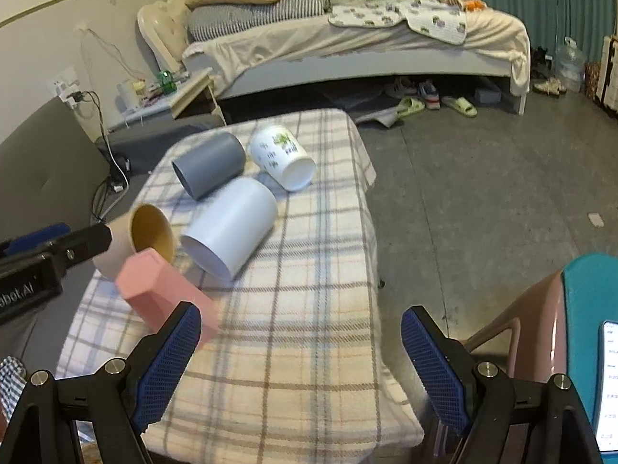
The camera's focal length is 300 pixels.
Question: Which way should the pink hexagonal cup at (149, 282) slide to reach the nearer side edge of the photo, right or left?
Answer: Left.

Question: If this image were displayed mirrored, would the pink hexagonal cup at (149, 282) show up on the left or right half?
Answer: Right.

Question: With the gripper at the image centre, which of its sides is less likely to bump the dark grey cup at (202, 169), left or right?
Answer: Right.

Question: Panning which way, left or right, would be sensible if you want the dark grey cup at (202, 169) centred in the shot?
Answer: Left.

Question: If the camera's near clipping plane were pushed steadily outward, which of the dark grey cup at (202, 169) or the pink hexagonal cup at (149, 282) would get clipped first?
Answer: The pink hexagonal cup.

Question: Relative to the pink hexagonal cup at (149, 282), does the white printed cup at (277, 152) belong to the background or the foreground of the shot?
Answer: The background.

